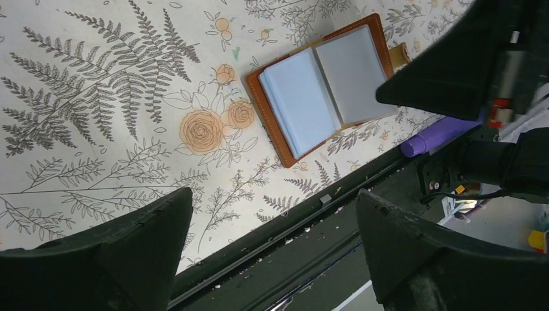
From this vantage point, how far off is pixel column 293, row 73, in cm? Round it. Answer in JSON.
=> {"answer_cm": 28}
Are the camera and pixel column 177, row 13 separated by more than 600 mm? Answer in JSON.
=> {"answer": false}
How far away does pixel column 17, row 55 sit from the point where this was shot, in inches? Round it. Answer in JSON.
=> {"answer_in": 8}
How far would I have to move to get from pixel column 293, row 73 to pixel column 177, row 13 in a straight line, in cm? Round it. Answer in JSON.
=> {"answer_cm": 12}
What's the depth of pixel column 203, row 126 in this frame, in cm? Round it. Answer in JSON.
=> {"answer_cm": 26}
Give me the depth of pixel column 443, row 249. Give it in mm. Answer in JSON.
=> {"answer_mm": 71}
